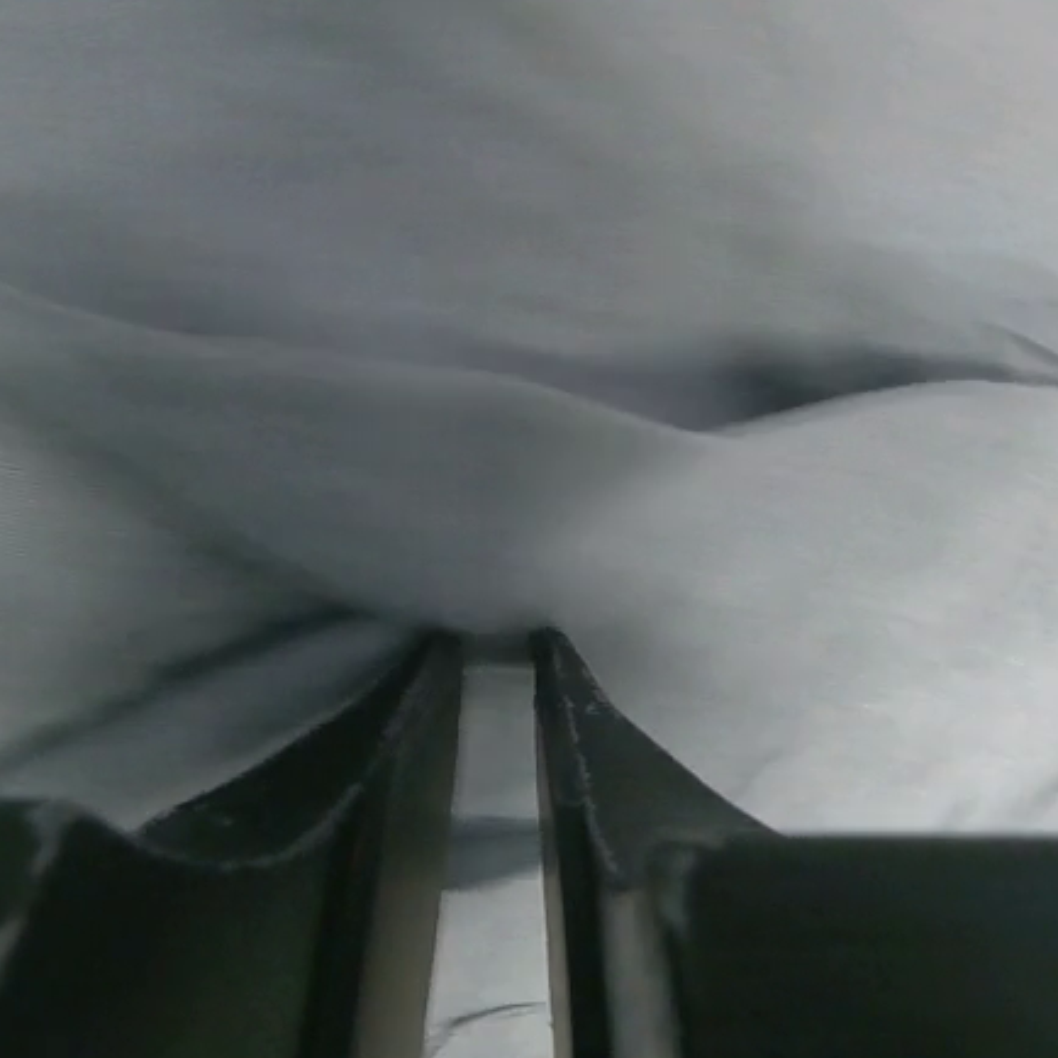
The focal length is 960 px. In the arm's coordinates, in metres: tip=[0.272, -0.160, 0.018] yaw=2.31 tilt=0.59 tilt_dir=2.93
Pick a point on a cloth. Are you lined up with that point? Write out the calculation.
Cloth: pixel (805, 323)
Spot straight below the gripper: (476, 625)
Offset right in the picture ≈ 0.057 m
Offset up in the picture ≈ 0.043 m
Picture right, in the arm's axes = (cos(yaw), sin(yaw)) = (cos(2.31), sin(2.31)) = (-0.674, 0.739)
Picture up, in the arm's axes = (-sin(yaw), cos(yaw)) = (-0.739, -0.674)
Move = offset right * picture right + offset up * picture up = 0.057 * (-0.674, 0.739) + 0.043 * (-0.739, -0.674) = (-0.070, 0.013) m
Target = tip + move = (0.272, -0.160) + (-0.070, 0.013) = (0.202, -0.147) m
Length of the move = sqrt((-0.070)^2 + 0.013^2) = 0.071 m
Lined up (within 0.02 m)? 0.071 >= 0.02, so no
